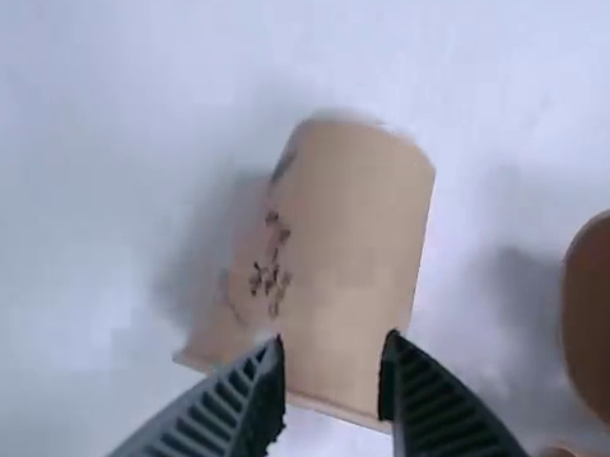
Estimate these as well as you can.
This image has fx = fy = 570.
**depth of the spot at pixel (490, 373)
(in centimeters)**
22.7 centimeters

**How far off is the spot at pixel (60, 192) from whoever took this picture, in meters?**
0.247 meters

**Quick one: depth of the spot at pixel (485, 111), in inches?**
9.7 inches

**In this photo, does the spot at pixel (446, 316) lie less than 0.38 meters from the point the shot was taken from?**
Yes

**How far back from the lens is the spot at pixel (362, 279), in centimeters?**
17.1 centimeters

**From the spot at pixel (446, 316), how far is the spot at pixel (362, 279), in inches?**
3.0 inches

